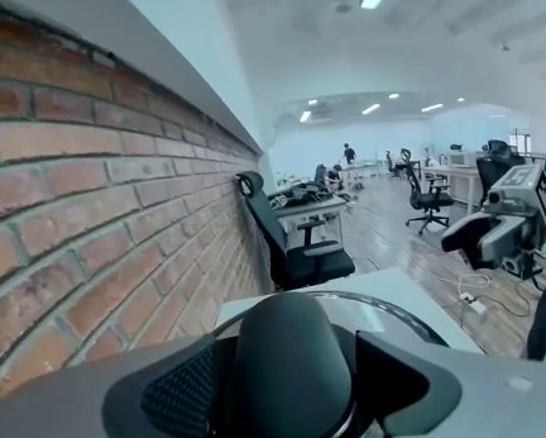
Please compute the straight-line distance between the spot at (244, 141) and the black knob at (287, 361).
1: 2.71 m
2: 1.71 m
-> 2
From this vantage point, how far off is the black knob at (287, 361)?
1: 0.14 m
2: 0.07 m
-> 2
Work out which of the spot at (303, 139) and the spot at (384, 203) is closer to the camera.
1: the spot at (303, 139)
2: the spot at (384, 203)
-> 2
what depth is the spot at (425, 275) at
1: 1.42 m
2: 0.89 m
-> 1
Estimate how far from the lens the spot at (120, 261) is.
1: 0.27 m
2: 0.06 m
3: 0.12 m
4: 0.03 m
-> 1
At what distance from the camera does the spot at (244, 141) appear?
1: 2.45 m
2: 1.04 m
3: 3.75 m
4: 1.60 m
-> 4
